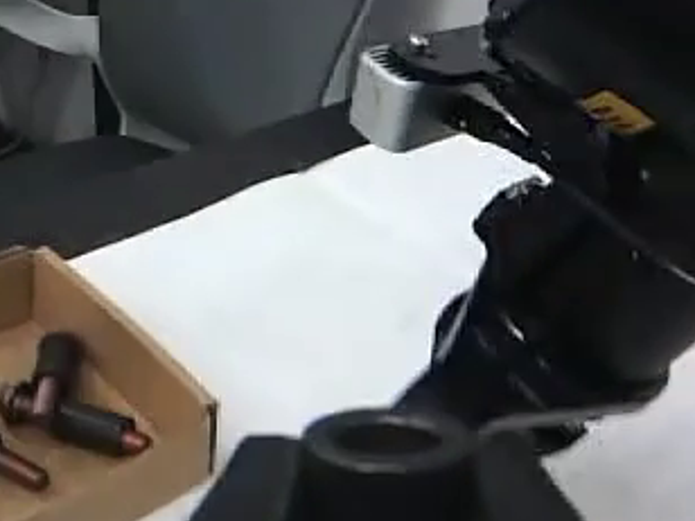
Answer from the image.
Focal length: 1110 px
Could you estimate how far pixel (x=298, y=82) is from the camera?
106cm.
So how far away from us is pixel (x=655, y=420) in this picture?
53cm.
Tell me: pixel (x=312, y=449) or pixel (x=319, y=364), which is nearer the camera?
Pixel (x=312, y=449).
